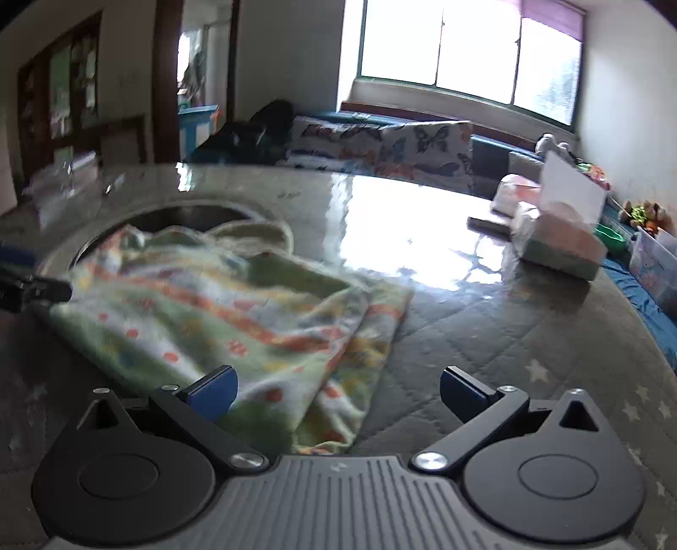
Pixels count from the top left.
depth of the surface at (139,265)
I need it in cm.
About 23.5 centimeters
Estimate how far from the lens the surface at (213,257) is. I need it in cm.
About 24.7 centimeters
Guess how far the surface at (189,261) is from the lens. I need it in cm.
About 23.2 centimeters
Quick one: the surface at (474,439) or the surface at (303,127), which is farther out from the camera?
The surface at (303,127)
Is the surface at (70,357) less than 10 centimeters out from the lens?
No
